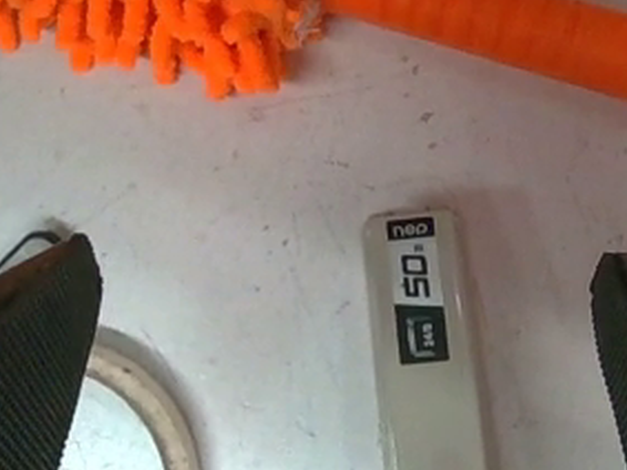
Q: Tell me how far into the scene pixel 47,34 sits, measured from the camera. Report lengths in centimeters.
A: 29.8
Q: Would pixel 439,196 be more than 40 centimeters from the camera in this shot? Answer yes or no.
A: no
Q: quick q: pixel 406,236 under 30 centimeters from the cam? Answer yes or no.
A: yes
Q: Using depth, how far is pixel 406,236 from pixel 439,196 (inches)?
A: 1.4
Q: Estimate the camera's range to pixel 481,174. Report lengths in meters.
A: 0.273
